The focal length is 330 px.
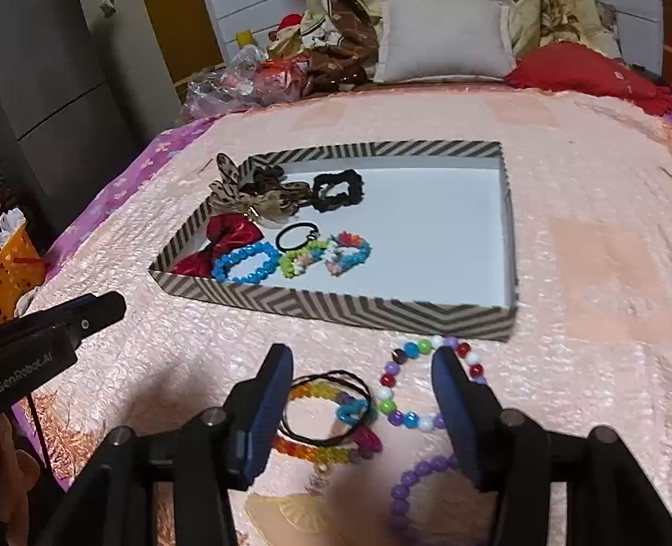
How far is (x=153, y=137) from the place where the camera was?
61.33 inches

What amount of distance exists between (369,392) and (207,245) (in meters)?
0.263

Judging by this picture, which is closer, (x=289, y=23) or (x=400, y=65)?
(x=400, y=65)

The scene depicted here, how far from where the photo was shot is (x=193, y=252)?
35.4 cm

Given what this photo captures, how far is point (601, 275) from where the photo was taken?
202 millimetres

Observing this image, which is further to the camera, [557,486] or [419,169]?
[419,169]

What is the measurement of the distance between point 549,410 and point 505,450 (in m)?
0.129

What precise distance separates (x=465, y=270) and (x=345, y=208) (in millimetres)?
149

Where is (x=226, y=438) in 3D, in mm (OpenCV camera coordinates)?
(-28, 41, 72)

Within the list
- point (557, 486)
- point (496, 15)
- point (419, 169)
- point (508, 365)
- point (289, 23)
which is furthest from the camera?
point (289, 23)

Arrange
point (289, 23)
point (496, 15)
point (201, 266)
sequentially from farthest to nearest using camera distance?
point (289, 23), point (496, 15), point (201, 266)

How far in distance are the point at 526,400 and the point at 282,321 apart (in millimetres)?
186

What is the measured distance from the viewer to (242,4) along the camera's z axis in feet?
3.112

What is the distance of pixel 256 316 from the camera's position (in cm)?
27.0

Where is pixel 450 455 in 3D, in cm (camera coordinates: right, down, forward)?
(6.2, 10.2, 15.7)

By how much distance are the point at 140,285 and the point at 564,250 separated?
442 mm

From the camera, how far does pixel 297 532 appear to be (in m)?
0.144

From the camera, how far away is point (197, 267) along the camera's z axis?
1.023ft

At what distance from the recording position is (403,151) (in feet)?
1.166

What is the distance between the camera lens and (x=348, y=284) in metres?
0.267

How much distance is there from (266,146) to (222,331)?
397 millimetres

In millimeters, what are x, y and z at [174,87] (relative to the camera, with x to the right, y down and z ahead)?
(-804, -892, 1293)
